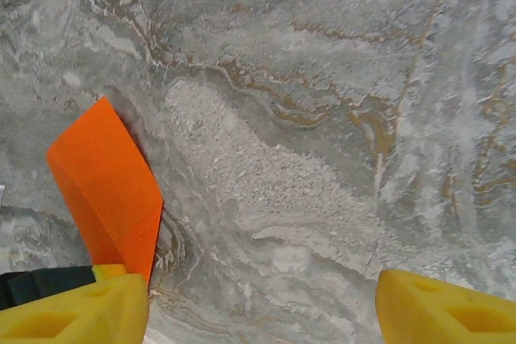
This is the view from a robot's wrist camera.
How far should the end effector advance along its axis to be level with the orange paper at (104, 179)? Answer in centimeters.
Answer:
Still 18.0 cm.
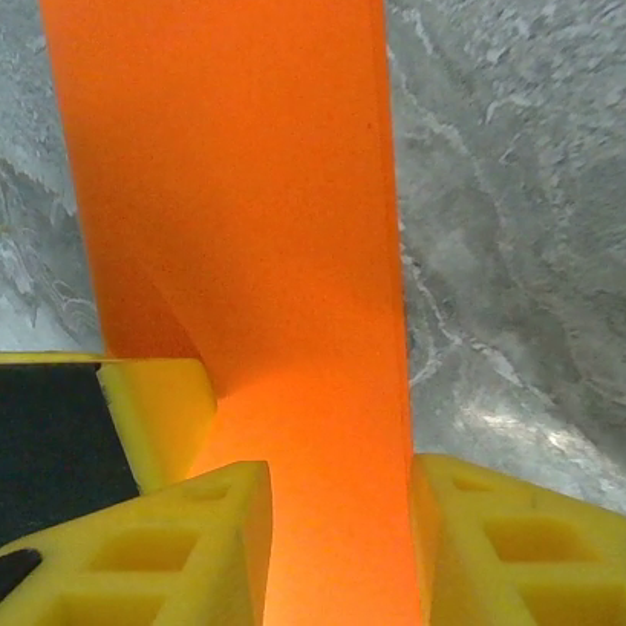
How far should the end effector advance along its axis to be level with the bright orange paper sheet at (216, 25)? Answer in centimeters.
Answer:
Still 6.9 cm.
